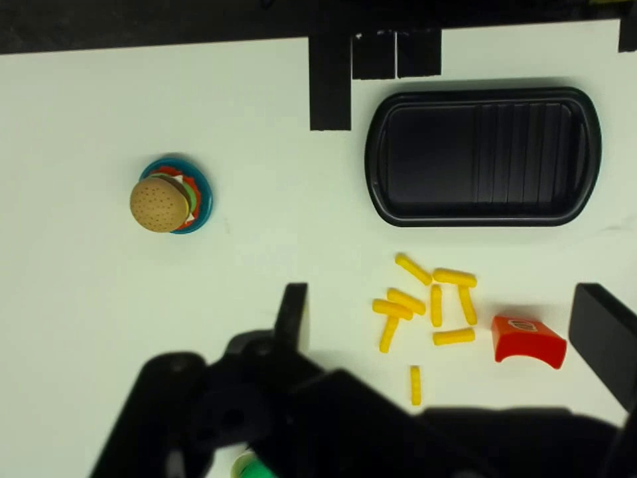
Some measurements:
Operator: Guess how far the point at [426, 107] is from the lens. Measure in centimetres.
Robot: 55.0 centimetres.
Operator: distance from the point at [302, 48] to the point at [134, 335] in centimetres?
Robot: ~46.0 centimetres
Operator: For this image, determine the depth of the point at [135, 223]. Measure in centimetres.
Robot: The point at [135, 223] sits about 66.7 centimetres away.
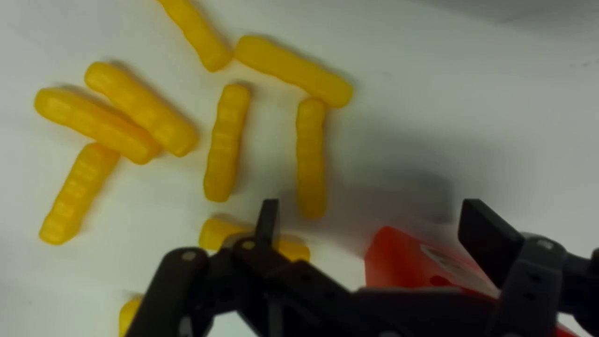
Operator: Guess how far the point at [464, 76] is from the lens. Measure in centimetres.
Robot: 15.6 centimetres.
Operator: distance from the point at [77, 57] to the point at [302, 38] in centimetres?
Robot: ~9.9 centimetres
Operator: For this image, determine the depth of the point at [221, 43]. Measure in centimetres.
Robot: The point at [221, 43] sits about 14.5 centimetres away.
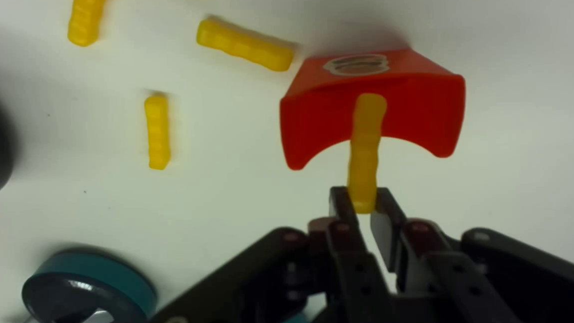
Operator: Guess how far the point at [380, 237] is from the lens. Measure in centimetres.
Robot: 15.5 centimetres.
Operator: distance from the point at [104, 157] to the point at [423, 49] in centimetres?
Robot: ~22.5 centimetres
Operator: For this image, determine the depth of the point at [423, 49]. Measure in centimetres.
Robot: The point at [423, 49] sits about 20.5 centimetres away.
